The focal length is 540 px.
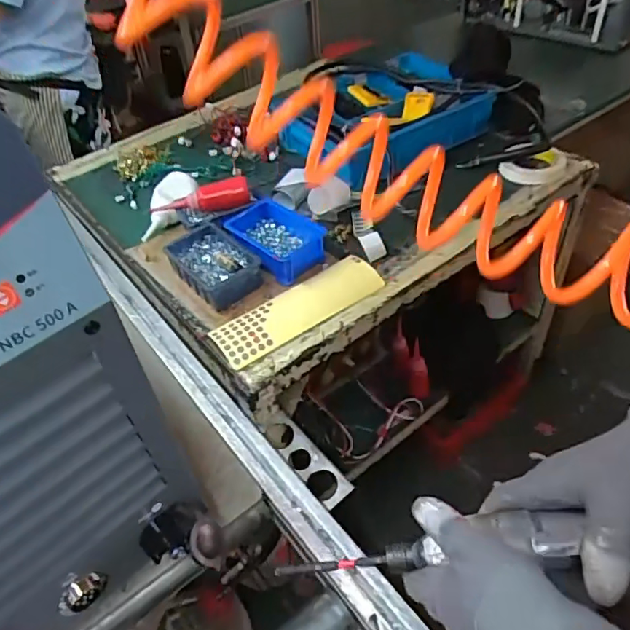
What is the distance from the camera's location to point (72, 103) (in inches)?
51.90

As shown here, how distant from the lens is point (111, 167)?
1.120 meters

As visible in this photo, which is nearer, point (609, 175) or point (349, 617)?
point (349, 617)

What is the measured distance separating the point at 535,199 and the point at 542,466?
2.234 ft

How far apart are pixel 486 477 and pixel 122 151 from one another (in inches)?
46.82

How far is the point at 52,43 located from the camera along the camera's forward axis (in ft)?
4.055

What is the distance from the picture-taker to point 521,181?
0.970 metres

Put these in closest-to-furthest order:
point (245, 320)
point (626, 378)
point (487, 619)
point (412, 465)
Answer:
point (487, 619), point (245, 320), point (412, 465), point (626, 378)

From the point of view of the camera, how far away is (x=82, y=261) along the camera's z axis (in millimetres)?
320

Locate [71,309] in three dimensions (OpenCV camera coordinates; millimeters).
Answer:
(-149, -3, 328)

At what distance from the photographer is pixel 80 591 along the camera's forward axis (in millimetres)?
463

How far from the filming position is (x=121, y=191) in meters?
1.037

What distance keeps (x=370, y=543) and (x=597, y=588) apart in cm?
105.6

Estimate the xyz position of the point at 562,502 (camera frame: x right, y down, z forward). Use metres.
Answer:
(0.156, 0.118, 0.347)

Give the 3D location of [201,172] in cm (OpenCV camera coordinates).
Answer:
(-22.1, -27.5, 104.0)

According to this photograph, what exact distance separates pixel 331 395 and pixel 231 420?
53.1 cm

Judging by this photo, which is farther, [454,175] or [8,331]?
[454,175]

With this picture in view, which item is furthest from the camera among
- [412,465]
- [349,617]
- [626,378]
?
[626,378]

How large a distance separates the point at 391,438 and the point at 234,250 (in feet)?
1.717

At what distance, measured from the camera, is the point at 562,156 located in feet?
3.224

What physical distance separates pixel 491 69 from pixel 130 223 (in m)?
0.838

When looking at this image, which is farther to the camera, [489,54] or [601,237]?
[601,237]

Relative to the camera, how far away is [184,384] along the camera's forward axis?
2.378 ft
